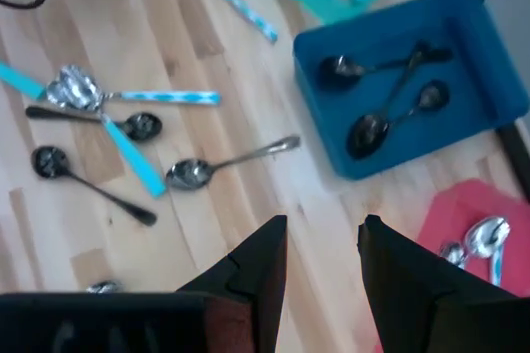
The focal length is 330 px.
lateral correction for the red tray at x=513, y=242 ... Right.
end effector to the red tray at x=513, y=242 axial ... 28 cm.
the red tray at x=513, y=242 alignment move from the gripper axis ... Right by 29 cm, then down by 18 cm.
